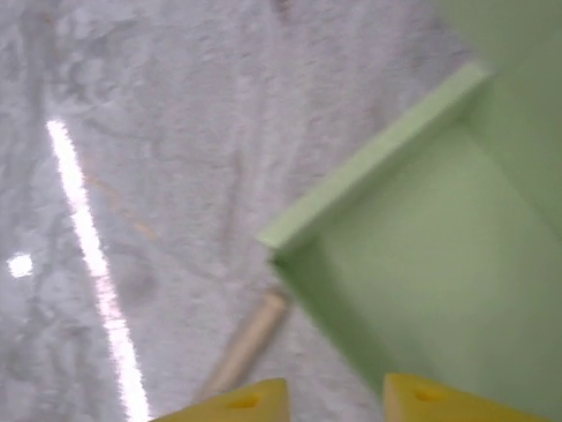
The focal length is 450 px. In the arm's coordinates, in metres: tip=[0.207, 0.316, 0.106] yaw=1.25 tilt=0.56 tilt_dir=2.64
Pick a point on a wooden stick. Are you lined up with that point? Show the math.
Wooden stick: at (252, 334)
Where the gripper would land: (310, 337)
Error right in the image ~ -0.024 m
Error up in the image ~ 0.002 m
Image right, in the arm's axes = (cos(yaw), sin(yaw)) = (cos(1.25), sin(1.25)) = (0.315, 0.949)
Image up, in the arm's axes = (-sin(yaw), cos(yaw)) = (-0.949, 0.315)
Move = error right * image right + error up * image up = -0.024 * (0.315, 0.949) + 0.002 * (-0.949, 0.315) = (-0.009, -0.022) m
Target = tip + move = (0.207, 0.316) + (-0.009, -0.022) = (0.198, 0.294) m
Distance to move = sqrt((-0.009)**2 + (-0.022)**2) = 0.024 m
Lined up (within 0.02 m)? 0.024 >= 0.02, so no
